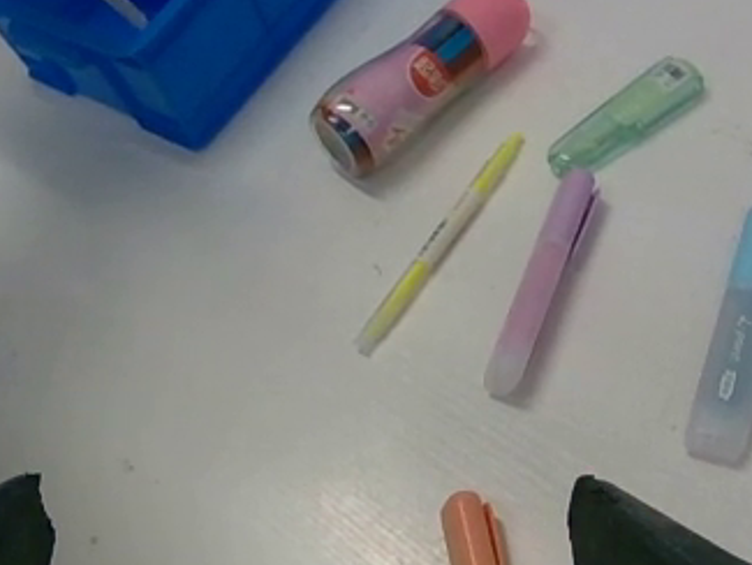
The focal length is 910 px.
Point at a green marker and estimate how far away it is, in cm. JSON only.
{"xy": [669, 89], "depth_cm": 44.2}
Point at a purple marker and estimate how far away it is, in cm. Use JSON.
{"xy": [570, 216], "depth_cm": 41.9}
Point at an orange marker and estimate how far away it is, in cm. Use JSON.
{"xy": [473, 531], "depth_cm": 36.2}
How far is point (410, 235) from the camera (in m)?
0.47
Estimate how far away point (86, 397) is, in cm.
48.6
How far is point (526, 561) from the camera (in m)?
0.37
